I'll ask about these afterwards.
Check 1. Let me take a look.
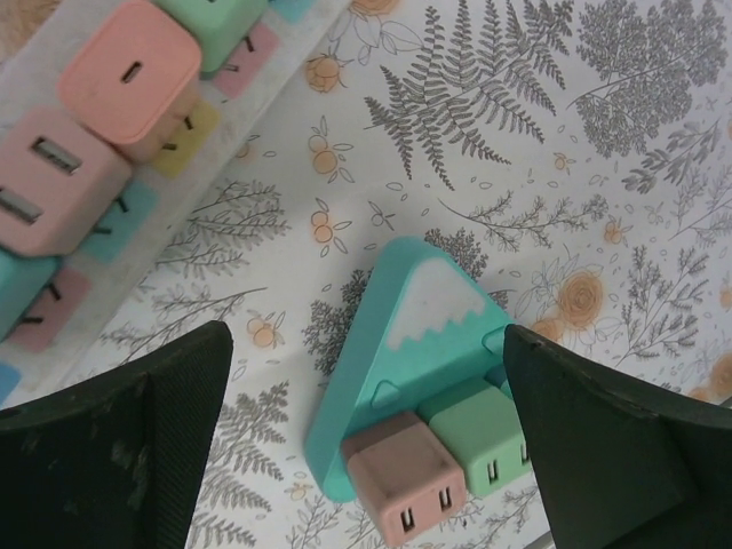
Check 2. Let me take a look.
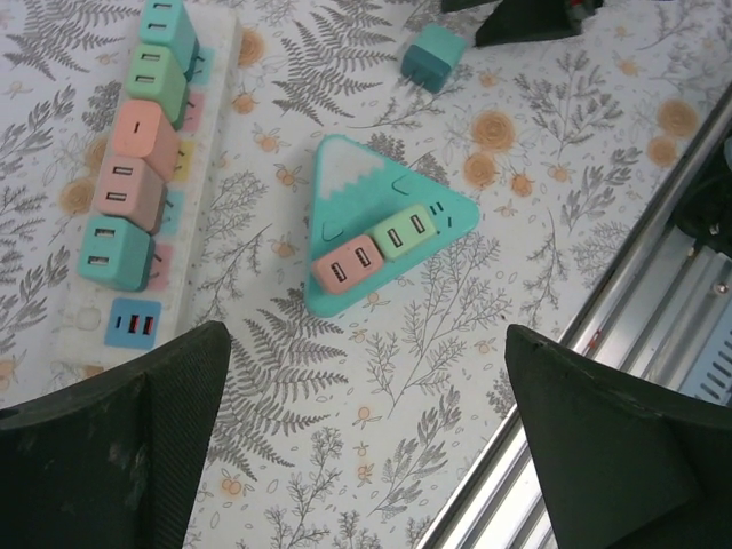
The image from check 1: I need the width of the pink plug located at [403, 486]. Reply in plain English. Approximately 4.2 centimetres.
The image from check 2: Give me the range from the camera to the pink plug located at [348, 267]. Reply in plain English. It's about 28.1 centimetres away.
